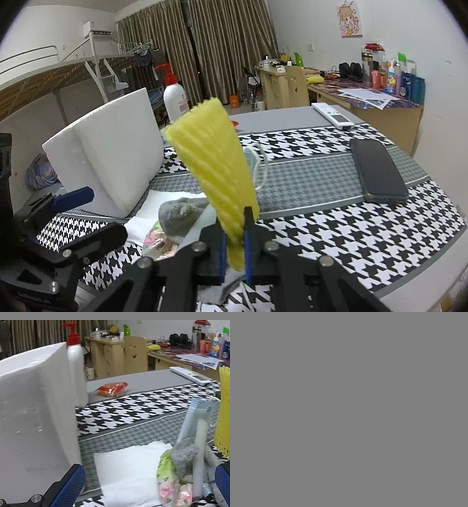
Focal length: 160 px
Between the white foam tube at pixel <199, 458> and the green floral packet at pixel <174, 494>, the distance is 5.9cm.
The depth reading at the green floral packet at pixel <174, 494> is 14.3cm.
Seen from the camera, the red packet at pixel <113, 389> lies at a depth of 40.8cm.
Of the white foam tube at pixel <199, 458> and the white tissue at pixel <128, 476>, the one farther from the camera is the white tissue.
